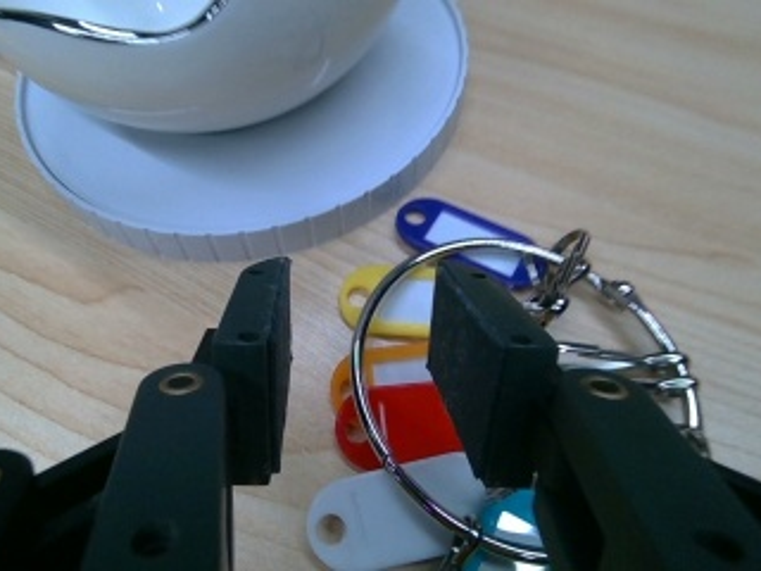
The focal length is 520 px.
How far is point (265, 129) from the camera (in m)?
0.173
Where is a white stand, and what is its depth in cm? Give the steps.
Pixel: (293, 179)
Endpoints: (51, 184), (458, 105)
Apparent size = √((458 - 51)² + (184 - 105)²) = 415 px
True size ≈ 13.7 cm
Distance from the camera = focal length × true size / apparent size = 520 × 13.7 / 415 = 17.2 cm
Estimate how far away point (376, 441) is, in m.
0.124
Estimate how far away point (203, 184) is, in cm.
16.5
